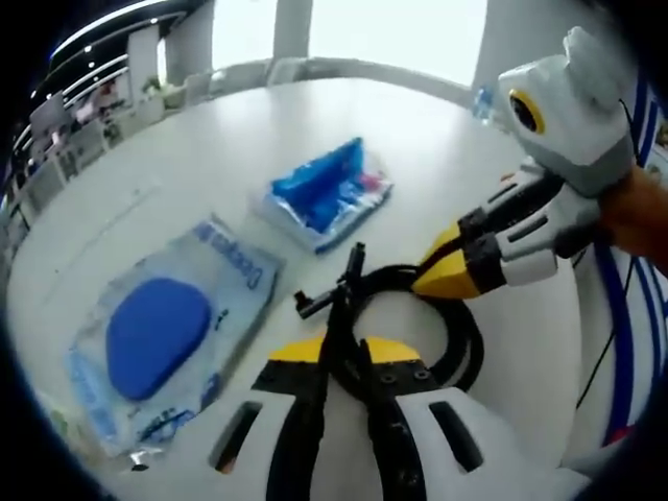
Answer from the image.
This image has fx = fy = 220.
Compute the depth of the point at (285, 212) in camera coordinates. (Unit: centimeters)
16.4cm
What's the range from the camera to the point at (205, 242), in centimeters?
15.2cm
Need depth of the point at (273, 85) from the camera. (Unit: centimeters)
85.4cm
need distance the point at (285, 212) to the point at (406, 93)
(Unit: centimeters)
121.0cm
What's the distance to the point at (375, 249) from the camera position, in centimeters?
18.6cm
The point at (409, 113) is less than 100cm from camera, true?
yes
